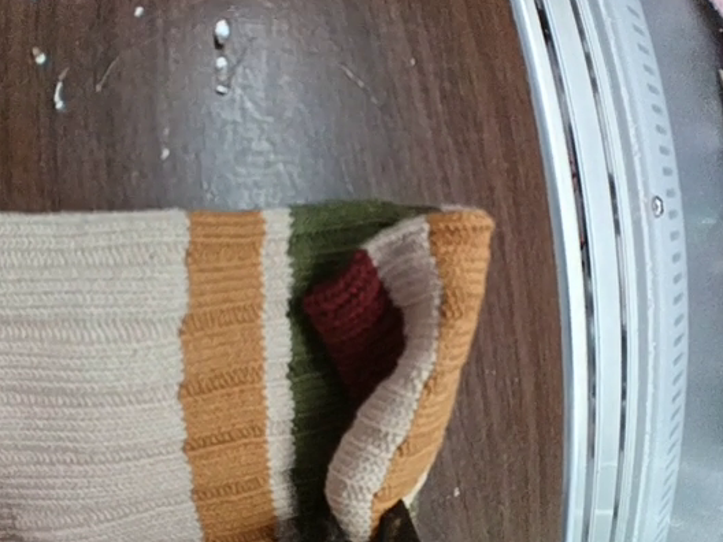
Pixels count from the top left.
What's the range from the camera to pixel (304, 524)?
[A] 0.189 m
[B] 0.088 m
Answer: B
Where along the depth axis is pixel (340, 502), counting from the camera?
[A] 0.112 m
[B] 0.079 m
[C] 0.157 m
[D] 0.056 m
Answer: B
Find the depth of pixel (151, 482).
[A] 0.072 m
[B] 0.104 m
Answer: A
